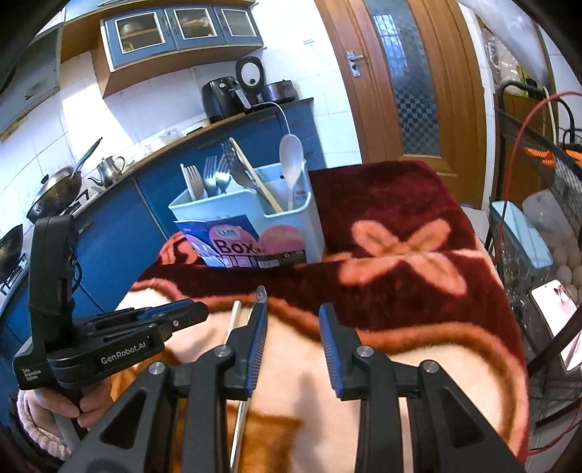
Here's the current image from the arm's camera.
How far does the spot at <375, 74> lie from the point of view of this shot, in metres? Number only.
0.925
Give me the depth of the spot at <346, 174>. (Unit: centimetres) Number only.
45.7
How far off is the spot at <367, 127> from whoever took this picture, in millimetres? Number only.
1203
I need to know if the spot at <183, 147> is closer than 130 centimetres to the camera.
yep
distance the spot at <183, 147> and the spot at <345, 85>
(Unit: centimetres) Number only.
104.7
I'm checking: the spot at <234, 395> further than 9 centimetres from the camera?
nope
